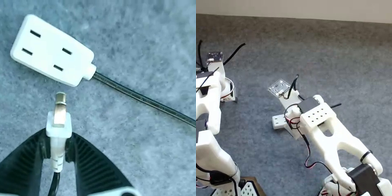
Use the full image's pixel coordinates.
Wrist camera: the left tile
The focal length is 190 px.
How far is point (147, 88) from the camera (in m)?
0.15
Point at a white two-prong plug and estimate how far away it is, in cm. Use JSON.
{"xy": [58, 127], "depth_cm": 11.4}
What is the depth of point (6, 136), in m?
0.16
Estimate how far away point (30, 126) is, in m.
0.16
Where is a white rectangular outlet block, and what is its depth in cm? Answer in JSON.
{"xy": [51, 51], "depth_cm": 11.8}
